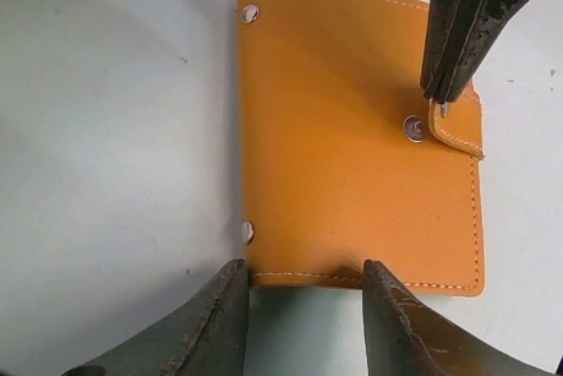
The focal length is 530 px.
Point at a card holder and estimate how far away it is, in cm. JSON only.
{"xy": [360, 164], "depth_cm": 16.2}
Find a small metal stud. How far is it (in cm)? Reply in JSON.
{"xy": [249, 15], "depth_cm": 17.0}
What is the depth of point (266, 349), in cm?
15.0
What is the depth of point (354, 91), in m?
0.168
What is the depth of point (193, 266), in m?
0.151
